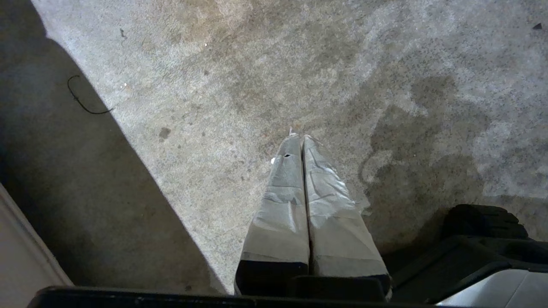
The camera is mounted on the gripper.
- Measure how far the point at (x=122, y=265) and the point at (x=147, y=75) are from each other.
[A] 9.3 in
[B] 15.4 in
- B
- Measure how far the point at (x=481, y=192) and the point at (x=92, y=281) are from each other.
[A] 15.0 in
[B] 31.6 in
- B
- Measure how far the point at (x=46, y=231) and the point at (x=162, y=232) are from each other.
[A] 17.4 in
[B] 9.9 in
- B
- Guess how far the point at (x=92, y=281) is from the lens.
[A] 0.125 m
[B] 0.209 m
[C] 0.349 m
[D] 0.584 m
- D
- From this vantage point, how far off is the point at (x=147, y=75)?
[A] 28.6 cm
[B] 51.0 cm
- B
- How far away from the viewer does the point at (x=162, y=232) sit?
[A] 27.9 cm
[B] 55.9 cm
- B
